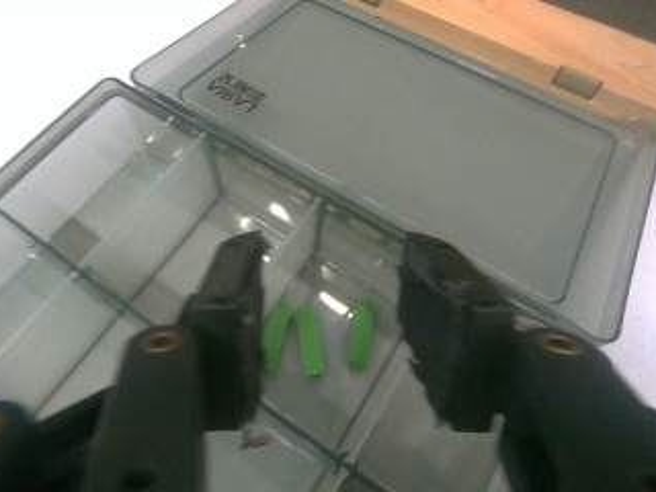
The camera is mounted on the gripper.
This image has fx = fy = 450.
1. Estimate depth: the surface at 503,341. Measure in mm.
About 75 mm
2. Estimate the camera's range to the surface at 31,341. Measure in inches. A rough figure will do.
About 5 in
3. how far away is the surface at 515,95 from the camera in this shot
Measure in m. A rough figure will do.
About 0.22 m
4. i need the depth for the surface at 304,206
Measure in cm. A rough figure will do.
About 19 cm
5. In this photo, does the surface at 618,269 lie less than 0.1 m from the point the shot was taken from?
Nope
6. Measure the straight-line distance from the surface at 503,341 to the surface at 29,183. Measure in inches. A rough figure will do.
About 6 in
